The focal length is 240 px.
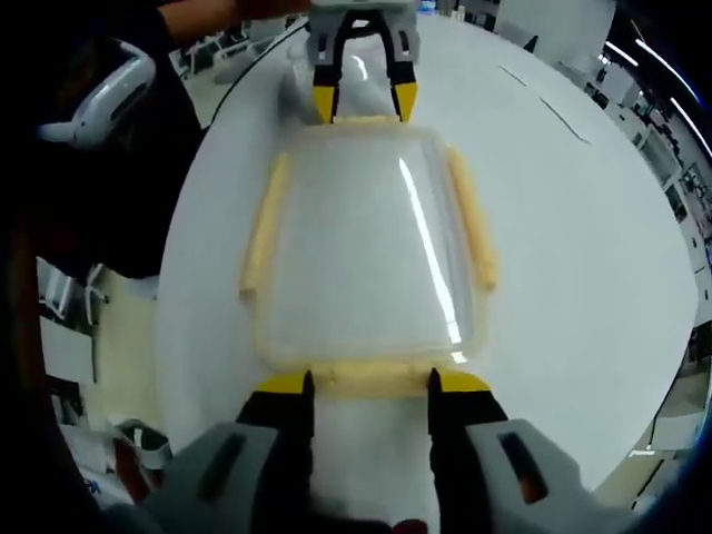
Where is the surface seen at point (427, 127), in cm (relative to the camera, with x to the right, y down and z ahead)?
(6.2, -14.8, 20.3)

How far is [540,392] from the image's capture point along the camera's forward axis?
112 millimetres

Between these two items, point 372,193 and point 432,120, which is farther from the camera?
point 432,120

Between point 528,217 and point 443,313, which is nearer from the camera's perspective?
point 443,313

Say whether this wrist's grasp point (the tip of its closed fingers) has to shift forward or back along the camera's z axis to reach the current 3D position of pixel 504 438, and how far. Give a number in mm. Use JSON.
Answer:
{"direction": "back", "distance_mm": 82}

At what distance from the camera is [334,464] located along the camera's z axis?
0.339ft

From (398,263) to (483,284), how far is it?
58 mm

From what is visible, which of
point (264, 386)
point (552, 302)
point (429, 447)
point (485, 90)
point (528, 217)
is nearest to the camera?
point (264, 386)

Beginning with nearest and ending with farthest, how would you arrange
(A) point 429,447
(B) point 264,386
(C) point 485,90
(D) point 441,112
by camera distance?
(B) point 264,386 → (A) point 429,447 → (D) point 441,112 → (C) point 485,90

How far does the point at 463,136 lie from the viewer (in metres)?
0.199

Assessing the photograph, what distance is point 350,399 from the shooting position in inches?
4.69

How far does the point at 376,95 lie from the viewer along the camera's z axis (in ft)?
0.761

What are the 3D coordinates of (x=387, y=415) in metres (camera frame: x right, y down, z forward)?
(0.011, 0.082, 0.115)

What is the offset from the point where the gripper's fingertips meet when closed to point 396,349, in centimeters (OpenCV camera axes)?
(0.5, -1.0, 0.0)

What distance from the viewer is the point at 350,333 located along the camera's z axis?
0.132 metres

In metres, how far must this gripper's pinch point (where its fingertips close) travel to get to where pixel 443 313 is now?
0.046

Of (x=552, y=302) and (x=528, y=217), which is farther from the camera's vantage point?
(x=528, y=217)

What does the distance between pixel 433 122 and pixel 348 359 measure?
237 millimetres

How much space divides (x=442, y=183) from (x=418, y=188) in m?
0.022

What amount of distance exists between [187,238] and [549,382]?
0.312 meters

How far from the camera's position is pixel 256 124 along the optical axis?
22.0 centimetres

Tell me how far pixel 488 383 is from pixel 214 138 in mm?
378

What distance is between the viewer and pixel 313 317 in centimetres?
13.6

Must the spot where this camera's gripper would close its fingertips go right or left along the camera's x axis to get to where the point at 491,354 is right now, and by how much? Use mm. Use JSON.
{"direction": "right", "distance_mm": 66}

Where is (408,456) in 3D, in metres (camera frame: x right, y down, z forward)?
(0.024, 0.110, 0.105)

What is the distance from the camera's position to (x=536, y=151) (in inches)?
7.75

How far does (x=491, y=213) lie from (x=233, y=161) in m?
0.248
